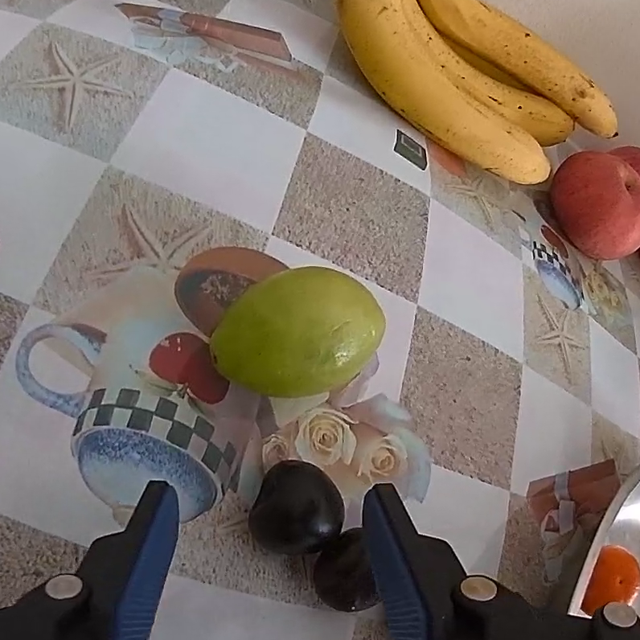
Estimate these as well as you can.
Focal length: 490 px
Q: Pushing the orange at (617,575) leftward: does that bring it nearer the image centre?
A: yes
Q: After releasing the green fruit at (299,331), which way in the camera image should the wrist move to get to the orange at (617,575), right or left?
A: right
